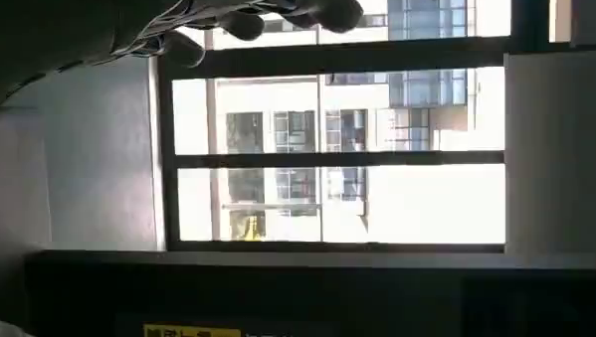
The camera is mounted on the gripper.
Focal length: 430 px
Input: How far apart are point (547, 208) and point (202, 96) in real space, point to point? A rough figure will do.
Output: 1.8 metres
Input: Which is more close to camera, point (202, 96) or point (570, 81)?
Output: Point (570, 81)
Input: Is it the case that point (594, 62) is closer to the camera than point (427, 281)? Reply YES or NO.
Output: NO
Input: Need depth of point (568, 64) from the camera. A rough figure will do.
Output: 2.0 metres
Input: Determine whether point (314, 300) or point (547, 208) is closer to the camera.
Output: Point (314, 300)
